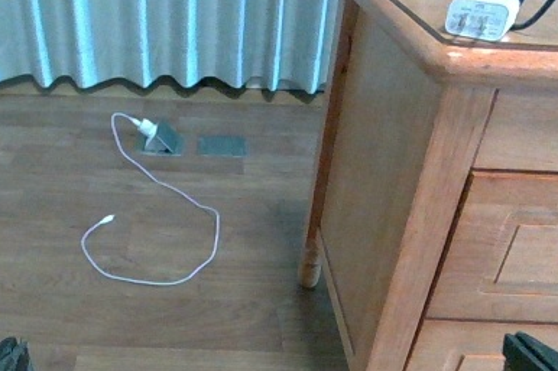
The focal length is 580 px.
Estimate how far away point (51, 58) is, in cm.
173.1
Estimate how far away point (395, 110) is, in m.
0.511
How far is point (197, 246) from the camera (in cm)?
109.6
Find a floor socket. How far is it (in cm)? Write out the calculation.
Pixel: (221, 146)
Opposite edges: (198, 145), (246, 145)
Apparent size = 246 - 198 = 48 px
Real size ≈ 12.4 cm
Distance from the camera = focal length · real size / apparent size = 580 · 12.4 / 48 = 149.8 cm
